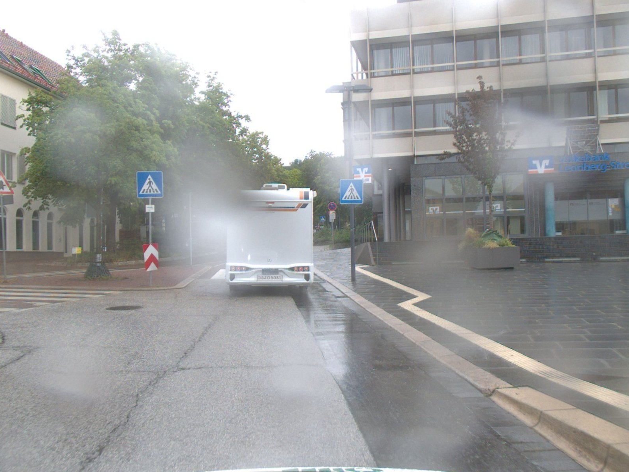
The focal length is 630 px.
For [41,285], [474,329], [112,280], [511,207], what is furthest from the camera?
[511,207]

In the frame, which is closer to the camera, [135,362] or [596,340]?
[135,362]

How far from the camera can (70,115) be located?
70.5 feet

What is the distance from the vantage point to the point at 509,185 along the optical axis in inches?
1276

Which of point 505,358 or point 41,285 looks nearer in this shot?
point 505,358

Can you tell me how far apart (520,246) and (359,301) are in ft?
45.0

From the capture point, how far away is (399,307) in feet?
42.3

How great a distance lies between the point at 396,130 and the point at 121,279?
26.7m

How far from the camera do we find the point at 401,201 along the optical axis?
173ft

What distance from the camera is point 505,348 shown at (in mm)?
8198

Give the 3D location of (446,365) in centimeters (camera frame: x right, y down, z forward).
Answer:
(155, 145, 750)

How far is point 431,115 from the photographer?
4269 centimetres

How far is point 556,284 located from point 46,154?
1536cm

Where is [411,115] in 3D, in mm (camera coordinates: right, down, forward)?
(5811, -6922, 38326)

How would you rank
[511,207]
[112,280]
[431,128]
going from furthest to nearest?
[431,128] > [511,207] > [112,280]

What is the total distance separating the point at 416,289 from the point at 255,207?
4661 mm

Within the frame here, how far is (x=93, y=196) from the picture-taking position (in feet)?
69.0

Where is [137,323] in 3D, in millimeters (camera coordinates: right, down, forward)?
(-3142, 1478, 11164)

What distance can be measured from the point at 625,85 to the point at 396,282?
25677 millimetres

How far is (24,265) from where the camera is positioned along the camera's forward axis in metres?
31.6

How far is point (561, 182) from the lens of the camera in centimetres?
3251

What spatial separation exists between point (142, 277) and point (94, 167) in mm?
4220

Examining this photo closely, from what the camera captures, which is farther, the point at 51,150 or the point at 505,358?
the point at 51,150
